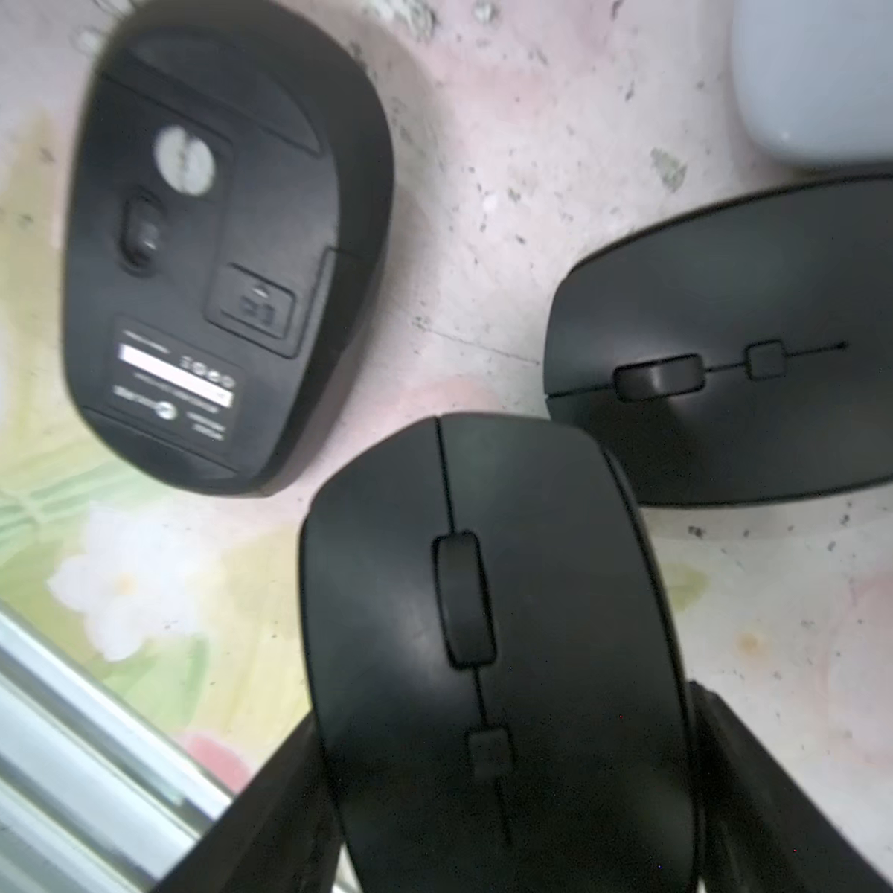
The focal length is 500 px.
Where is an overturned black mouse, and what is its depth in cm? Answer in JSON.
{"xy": [222, 255], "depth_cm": 9.7}
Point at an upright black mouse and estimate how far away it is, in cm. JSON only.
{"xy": [484, 603], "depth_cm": 7.1}
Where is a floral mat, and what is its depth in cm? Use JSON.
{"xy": [888, 657], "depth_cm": 12.9}
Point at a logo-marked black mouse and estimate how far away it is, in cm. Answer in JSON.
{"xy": [795, 341], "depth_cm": 9.1}
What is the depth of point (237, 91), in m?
0.09
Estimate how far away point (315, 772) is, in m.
0.08
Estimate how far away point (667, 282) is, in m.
0.10
